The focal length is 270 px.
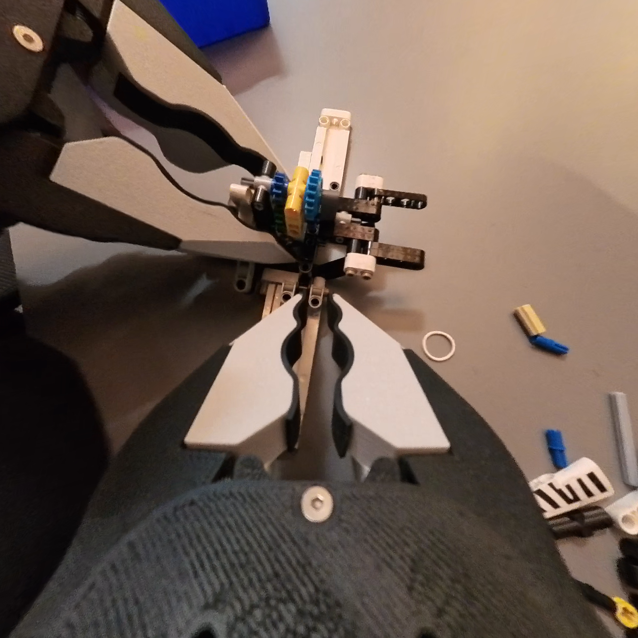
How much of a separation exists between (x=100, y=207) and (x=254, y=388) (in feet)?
0.278

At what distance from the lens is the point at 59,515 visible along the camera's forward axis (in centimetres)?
12.0

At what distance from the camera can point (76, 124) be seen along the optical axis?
10.3 centimetres

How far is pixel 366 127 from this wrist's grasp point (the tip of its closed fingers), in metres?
0.148

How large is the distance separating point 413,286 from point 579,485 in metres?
0.117

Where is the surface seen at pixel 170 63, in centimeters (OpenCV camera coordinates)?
(-5.8, -10.1, 10.5)

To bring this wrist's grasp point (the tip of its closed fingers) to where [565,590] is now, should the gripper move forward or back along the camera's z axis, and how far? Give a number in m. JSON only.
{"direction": "back", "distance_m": 0.110}

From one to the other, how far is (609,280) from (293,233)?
175 mm

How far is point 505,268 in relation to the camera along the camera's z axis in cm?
15.7

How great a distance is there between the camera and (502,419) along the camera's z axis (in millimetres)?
133

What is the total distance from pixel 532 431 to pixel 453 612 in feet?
0.412

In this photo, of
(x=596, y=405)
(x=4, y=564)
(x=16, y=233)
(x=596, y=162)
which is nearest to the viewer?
(x=4, y=564)

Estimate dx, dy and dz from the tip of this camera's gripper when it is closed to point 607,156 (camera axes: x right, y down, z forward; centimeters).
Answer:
(18.4, -9.0, 1.9)

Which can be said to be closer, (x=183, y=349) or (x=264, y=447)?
(x=264, y=447)

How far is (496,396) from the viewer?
137 millimetres

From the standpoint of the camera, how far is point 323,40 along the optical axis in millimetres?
247

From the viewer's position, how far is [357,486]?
0.172ft

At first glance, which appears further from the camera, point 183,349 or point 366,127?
point 366,127

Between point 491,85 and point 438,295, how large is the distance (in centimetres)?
18.0

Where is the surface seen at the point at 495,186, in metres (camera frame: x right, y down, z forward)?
(0.116, -0.087, 0.175)

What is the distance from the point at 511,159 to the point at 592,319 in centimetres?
11.6

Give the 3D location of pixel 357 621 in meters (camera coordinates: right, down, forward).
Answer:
(0.005, 0.042, 0.038)

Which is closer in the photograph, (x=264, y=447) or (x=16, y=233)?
(x=264, y=447)

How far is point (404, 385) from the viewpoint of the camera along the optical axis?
0.261 feet

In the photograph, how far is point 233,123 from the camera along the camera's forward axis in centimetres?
12.3

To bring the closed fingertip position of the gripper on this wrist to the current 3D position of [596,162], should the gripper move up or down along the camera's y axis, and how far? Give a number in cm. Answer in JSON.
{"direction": "up", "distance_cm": 8.6}

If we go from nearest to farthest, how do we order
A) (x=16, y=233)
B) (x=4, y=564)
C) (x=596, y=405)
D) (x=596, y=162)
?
(x=4, y=564), (x=596, y=405), (x=596, y=162), (x=16, y=233)
